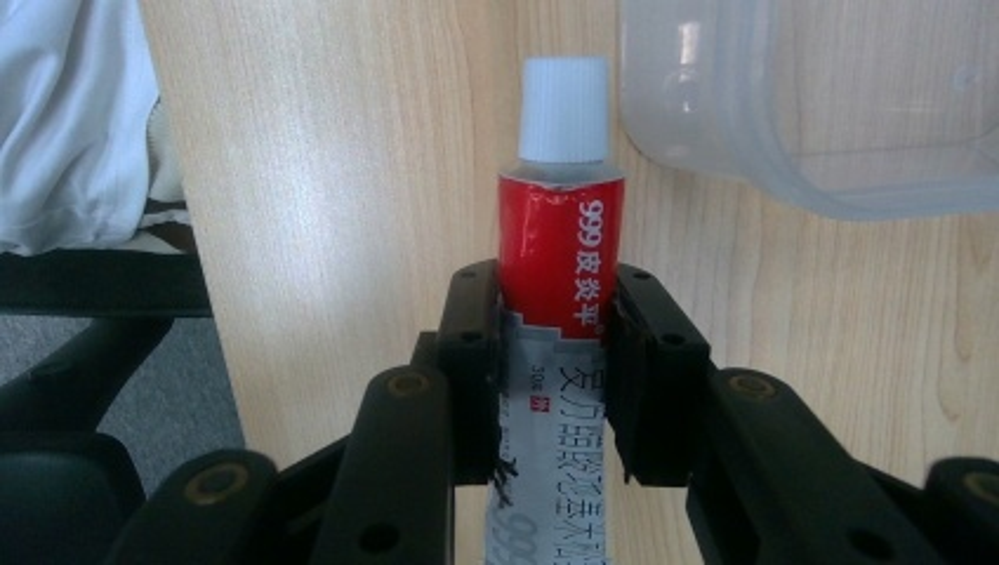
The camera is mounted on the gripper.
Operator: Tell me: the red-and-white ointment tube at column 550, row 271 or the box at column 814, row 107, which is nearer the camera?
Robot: red-and-white ointment tube
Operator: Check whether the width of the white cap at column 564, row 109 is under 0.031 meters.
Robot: yep
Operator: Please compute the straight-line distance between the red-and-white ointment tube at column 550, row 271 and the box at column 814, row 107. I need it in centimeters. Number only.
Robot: 19.2
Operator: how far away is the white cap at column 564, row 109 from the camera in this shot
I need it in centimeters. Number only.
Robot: 8.3
